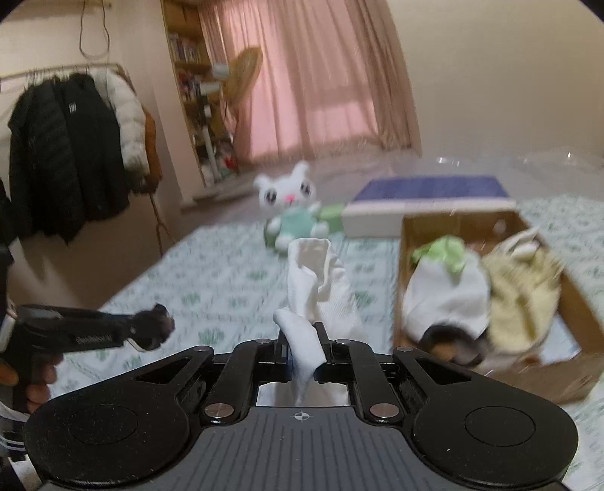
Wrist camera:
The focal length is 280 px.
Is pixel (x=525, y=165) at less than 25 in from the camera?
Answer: no
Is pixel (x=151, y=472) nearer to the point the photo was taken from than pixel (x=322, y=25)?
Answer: yes
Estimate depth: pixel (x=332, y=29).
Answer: 61.4 in
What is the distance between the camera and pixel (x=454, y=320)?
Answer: 10.6 in
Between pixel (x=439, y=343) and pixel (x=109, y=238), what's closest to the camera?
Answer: pixel (x=439, y=343)
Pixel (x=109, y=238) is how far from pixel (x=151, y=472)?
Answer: 62.4 in
